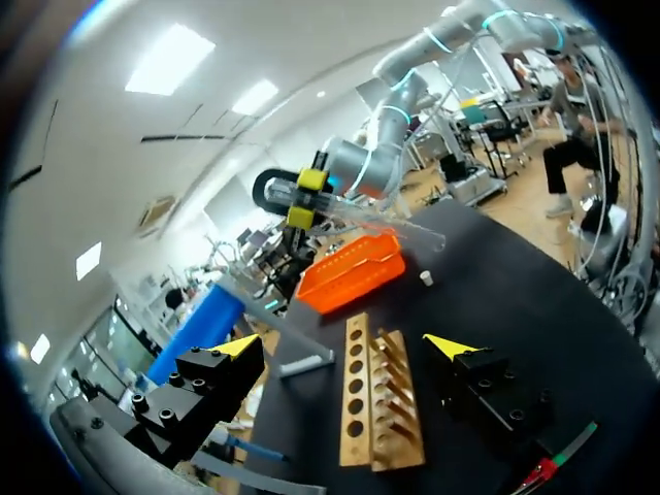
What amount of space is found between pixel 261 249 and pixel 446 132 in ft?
8.438

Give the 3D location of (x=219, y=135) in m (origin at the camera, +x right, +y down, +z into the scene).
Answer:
(-1.883, -1.909, 2.630)

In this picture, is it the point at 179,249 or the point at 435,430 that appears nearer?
the point at 435,430

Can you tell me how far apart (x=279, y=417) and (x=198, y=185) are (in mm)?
4468

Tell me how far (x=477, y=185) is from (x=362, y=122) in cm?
361.0

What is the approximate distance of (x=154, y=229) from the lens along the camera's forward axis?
332.7 centimetres

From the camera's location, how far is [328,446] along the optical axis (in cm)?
25.2

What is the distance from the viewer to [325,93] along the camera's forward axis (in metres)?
3.473

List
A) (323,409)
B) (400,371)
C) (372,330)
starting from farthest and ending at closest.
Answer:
(372,330)
(323,409)
(400,371)

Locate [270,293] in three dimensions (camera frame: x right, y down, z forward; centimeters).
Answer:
(-87.4, 44.2, 263.5)

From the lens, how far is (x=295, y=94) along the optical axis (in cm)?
282.8

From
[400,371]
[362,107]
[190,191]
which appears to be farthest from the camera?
[362,107]

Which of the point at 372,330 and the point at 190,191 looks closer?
the point at 372,330

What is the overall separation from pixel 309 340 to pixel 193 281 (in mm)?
2955

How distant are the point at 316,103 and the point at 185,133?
298.0 centimetres

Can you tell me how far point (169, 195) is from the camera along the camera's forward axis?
2973mm

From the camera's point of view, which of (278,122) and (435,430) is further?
(278,122)

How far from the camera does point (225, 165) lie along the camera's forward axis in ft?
12.276

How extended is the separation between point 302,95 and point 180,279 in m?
4.582

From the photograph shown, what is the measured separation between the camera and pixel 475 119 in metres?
1.726

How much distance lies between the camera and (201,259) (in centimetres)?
490.0

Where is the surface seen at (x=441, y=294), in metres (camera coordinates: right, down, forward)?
(0.197, 0.070, 0.391)

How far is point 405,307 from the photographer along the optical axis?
427mm
